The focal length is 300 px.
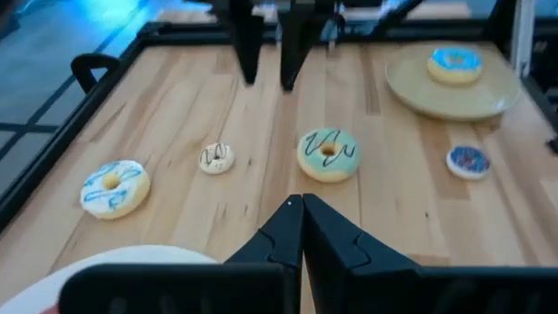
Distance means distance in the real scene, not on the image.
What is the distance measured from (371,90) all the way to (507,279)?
50.7 cm

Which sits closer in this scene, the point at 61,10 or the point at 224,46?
the point at 224,46

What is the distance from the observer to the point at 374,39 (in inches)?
24.01

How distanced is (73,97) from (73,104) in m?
0.10

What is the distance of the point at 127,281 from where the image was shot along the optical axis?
1.39 inches

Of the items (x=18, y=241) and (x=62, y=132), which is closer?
(x=18, y=241)

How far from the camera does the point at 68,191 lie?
0.41 meters

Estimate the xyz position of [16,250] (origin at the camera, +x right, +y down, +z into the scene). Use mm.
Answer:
(-316, 112, 352)

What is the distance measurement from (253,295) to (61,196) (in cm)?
47.1

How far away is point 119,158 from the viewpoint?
44.4 cm

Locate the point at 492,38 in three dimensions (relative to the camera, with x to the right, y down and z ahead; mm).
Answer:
(418, -234, 581)

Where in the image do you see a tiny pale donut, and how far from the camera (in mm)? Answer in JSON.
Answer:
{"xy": [216, 158], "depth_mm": 411}

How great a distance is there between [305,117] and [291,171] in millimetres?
111

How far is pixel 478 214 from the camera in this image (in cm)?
34.3

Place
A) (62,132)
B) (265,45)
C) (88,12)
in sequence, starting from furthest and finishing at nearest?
(88,12) → (265,45) → (62,132)

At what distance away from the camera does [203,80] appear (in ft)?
1.86

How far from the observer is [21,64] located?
8.820 ft

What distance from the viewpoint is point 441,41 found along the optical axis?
0.59 m
